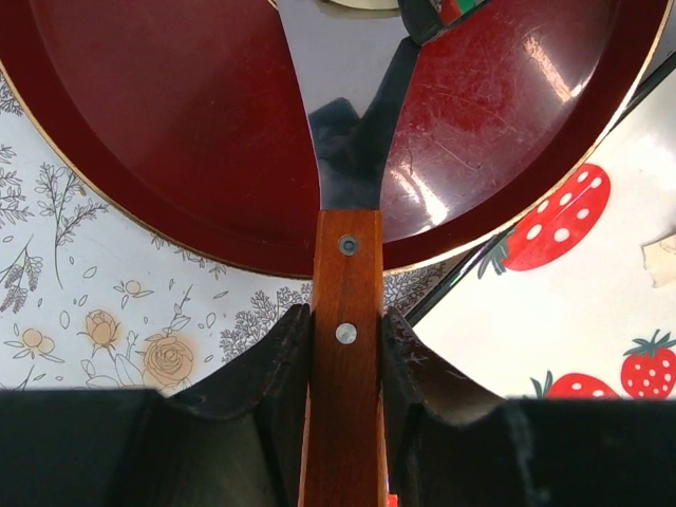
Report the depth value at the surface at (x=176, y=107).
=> 22.2 cm
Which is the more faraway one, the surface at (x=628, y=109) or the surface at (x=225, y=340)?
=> the surface at (x=225, y=340)
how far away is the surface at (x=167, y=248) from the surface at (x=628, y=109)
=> 23.4 cm
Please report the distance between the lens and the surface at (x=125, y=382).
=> 25.1 cm
